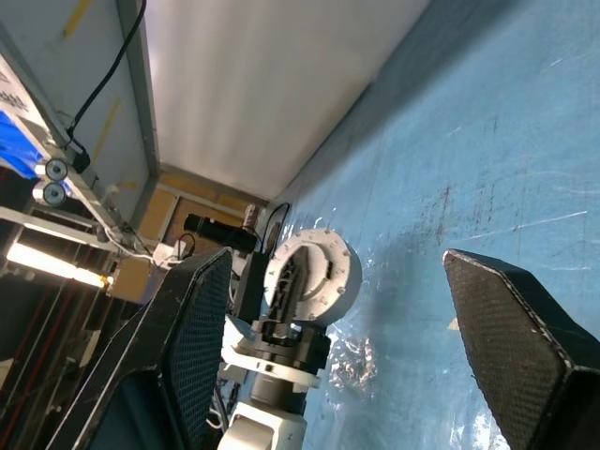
### what is distance of the point at (332, 125) to the camera
Report lengths in m.
Along the camera's viewing axis, the point at (332, 125) is 0.873 m out.

### Not the pixel distance, the real one: how far is the point at (527, 330) from the point at (332, 125) in m?
The point at (332, 125) lies at a distance from the point at (527, 330) of about 0.846 m.

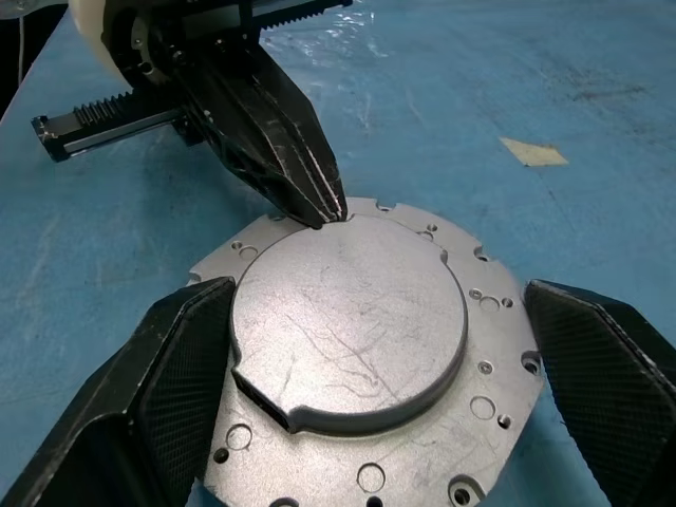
### what is distance of the lid located at (349, 318) to the camera
Report lengths in m.
Along the camera's viewing axis, the lid located at (349, 318) is 0.091 m out.

### Not the pixel distance, the real one: how far is the point at (283, 44) from the point at (263, 466) in m?
The point at (263, 466) lies at a distance from the point at (283, 44) of about 0.309 m.

